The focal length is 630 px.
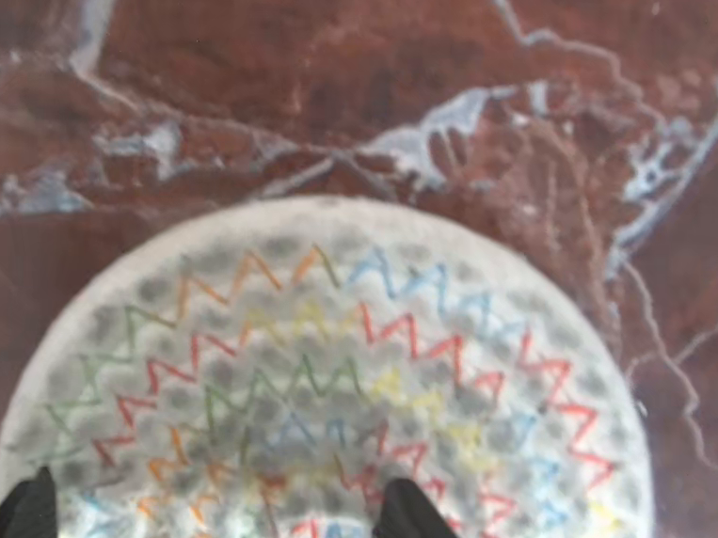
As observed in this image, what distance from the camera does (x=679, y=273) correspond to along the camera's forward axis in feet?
0.387

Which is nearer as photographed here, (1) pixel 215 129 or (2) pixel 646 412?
(1) pixel 215 129

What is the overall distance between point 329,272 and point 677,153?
5.8cm

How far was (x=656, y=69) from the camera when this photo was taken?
0.106 m

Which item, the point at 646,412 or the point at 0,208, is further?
the point at 646,412

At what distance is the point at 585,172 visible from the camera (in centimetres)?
10.9

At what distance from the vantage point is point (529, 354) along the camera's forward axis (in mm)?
107

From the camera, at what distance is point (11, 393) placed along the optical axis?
0.319ft

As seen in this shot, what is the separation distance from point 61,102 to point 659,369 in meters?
0.105

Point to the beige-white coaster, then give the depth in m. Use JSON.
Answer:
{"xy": [322, 404], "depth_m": 0.102}

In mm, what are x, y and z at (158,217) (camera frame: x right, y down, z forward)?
(-31, -7, 94)

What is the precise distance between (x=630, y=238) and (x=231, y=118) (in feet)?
0.218

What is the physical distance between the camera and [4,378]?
0.096 metres

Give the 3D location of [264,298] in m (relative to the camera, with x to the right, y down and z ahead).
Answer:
(-0.014, 0.004, 0.094)

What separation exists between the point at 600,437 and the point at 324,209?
0.056 meters

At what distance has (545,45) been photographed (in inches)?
3.97

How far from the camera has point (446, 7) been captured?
9.5 cm
